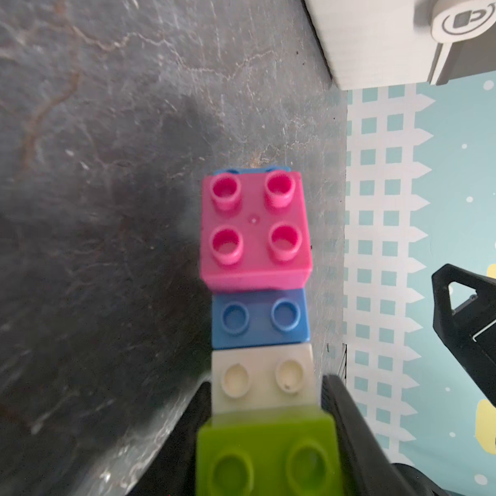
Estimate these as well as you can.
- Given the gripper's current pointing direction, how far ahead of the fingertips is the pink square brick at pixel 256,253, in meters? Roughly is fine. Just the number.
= 0.01
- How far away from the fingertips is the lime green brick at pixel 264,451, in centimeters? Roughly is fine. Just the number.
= 3
